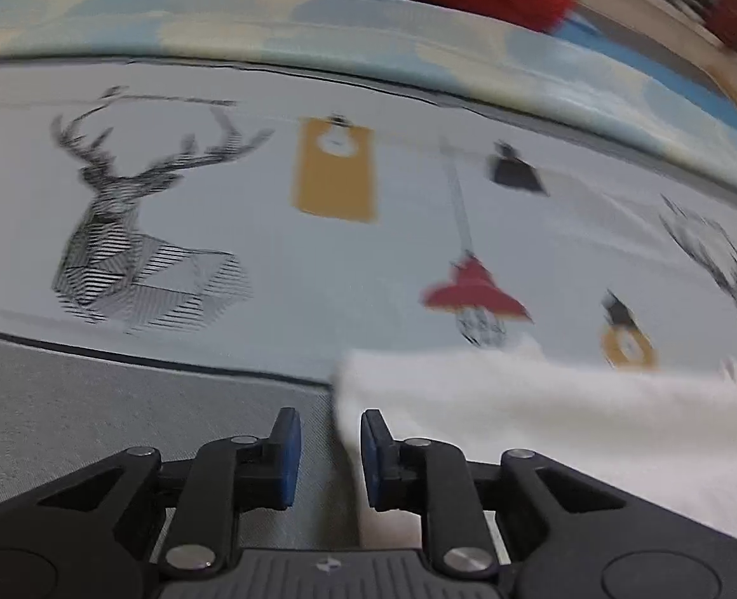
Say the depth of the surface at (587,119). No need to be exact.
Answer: 515 millimetres
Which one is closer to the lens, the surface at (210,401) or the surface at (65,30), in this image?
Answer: the surface at (210,401)
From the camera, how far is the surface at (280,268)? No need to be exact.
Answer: 288 millimetres
